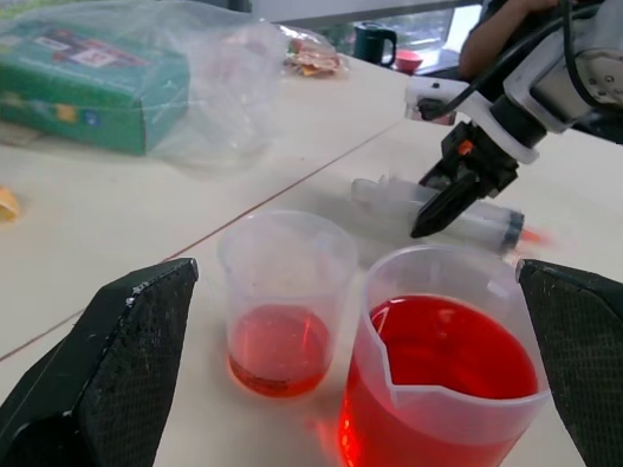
Does the gap between the lens and the spot at pixel (302, 436) exceed 10 centimetres? Write 1 for yes and 0 for no.
1

Camera distance of the spot at pixel (226, 368)?
I'd estimate 27.7 centimetres.

The spot at pixel (211, 101) vs the spot at pixel (427, 114): is the first one nearer the camera? Write 1 for yes and 0 for no.
0

What is the depth value of the spot at pixel (384, 442)?
Estimated at 19.6 centimetres.

depth from camera for the spot at pixel (611, 97)
29.9 centimetres from the camera.

